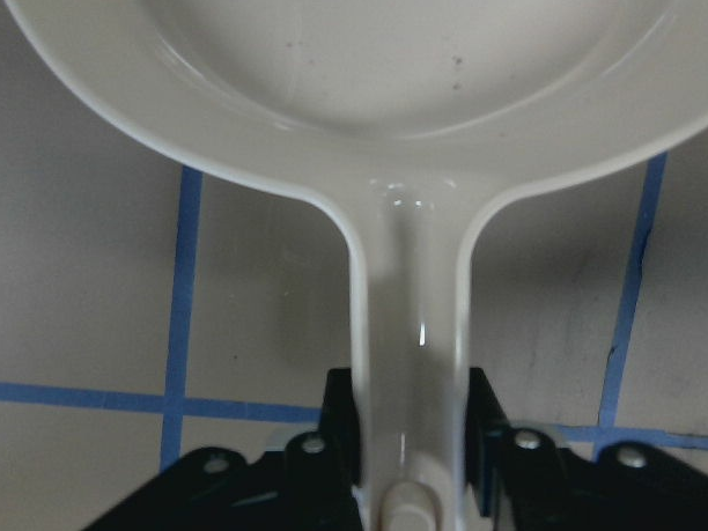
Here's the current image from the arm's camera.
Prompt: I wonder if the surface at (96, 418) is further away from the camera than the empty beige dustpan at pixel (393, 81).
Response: yes

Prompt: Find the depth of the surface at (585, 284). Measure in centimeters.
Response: 29.0 cm

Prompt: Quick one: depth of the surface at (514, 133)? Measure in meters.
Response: 0.174 m

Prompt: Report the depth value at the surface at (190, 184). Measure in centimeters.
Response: 26.6 cm

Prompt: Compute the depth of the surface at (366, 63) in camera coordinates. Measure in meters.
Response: 0.181 m

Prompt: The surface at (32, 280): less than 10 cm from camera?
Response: no

